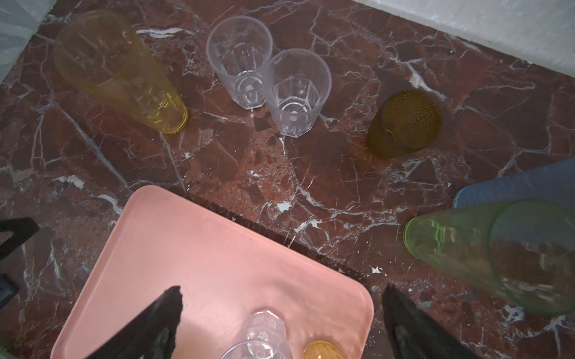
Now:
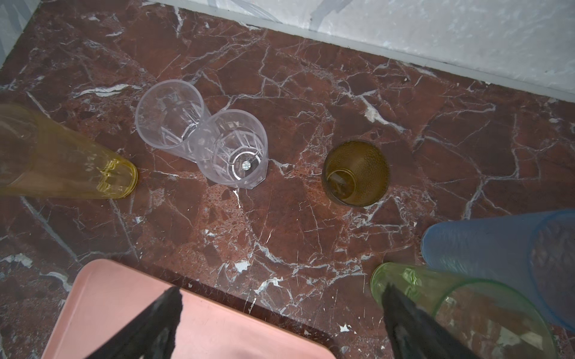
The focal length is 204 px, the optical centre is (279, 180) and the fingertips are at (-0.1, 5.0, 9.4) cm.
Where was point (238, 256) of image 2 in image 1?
[281, 197]
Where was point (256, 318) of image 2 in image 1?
[296, 252]
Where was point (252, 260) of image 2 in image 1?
[293, 202]
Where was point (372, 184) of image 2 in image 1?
[418, 138]
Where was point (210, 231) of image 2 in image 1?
[255, 172]
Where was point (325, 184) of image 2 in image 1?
[374, 134]
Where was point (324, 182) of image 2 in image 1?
[371, 134]
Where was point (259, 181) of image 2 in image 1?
[305, 131]
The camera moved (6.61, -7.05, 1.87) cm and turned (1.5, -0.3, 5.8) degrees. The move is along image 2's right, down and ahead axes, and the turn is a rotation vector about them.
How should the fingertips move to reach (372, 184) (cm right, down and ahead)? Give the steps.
In image 1: (418, 138)
Lens distortion: small
Corrected for the turn = (418, 138) rotated by (-1.5, 0.3, -5.8) degrees = (414, 130)
Disparity in y = 130 − 184 = -54 px
Pixels from centre = 130 − 180 = -50 px
Depth = (focal length × move down − pixels from centre × move ahead) ÷ disparity = (204 × (-7.05) − (-50) × 1.87) ÷ (-54) = (-1438.2 − (-93.5)) ÷ (-54) = -1344.7 ÷ (-54) = 24.9 cm
Right of the camera = (x − centre x) × depth ÷ focal length = (372 − 279) × 24.9 ÷ 204 = 11.4 cm
Down from the camera = (y − centre y) × depth ÷ focal length = (184 − 180) × 24.9 ÷ 204 = 0.5 cm
Offset = (right, down, depth) − fingertips = (11.4, 0.5, 24.9) − (-0.1, 5.0, 9.4) = (11.5, -4.5, 15.5) cm
If I closed now, would that point be between the fingertips? no
